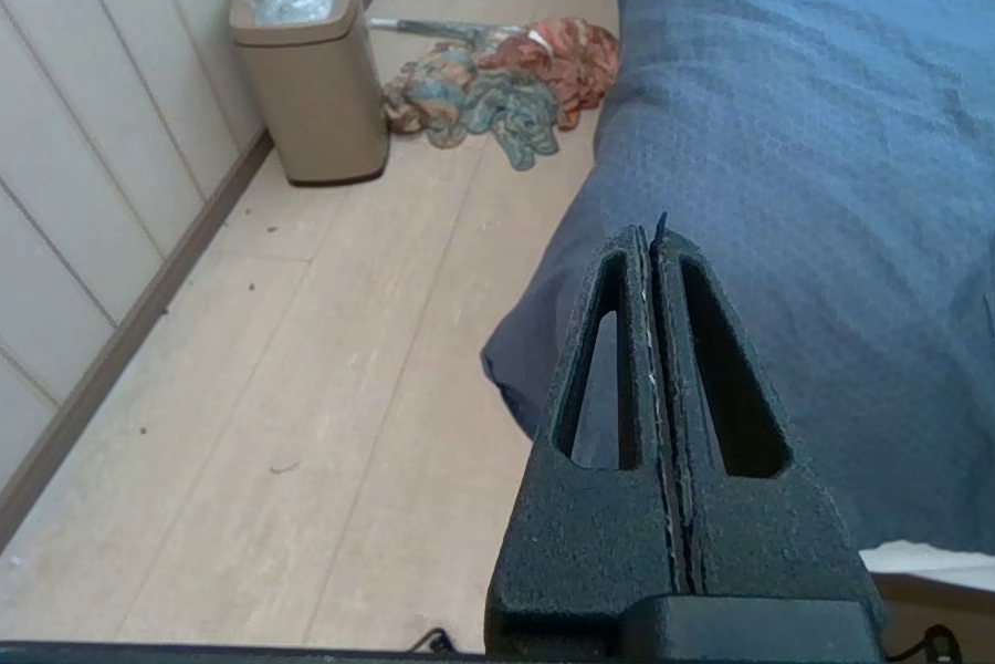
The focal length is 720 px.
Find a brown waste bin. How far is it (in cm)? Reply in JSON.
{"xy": [310, 62], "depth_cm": 108.7}
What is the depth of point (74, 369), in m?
1.02
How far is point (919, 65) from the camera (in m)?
0.43
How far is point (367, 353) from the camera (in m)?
1.07
